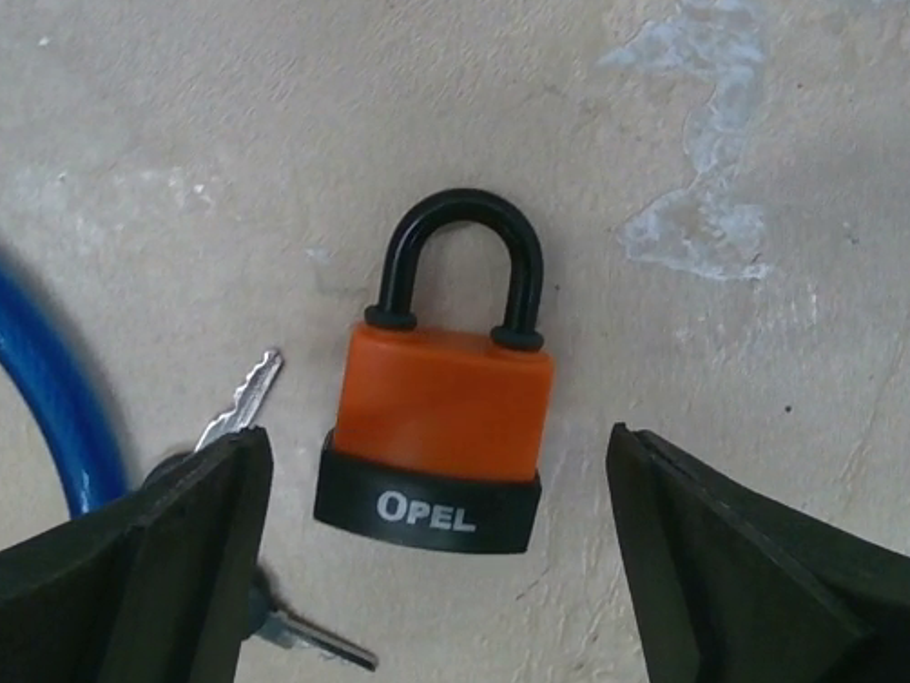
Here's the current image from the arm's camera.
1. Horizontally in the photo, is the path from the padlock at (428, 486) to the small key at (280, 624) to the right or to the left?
Left
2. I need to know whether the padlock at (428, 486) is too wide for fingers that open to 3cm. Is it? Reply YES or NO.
YES
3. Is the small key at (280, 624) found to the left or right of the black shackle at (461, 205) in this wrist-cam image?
Left
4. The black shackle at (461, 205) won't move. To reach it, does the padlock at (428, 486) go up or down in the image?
Up
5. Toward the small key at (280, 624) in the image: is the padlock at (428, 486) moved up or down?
Down
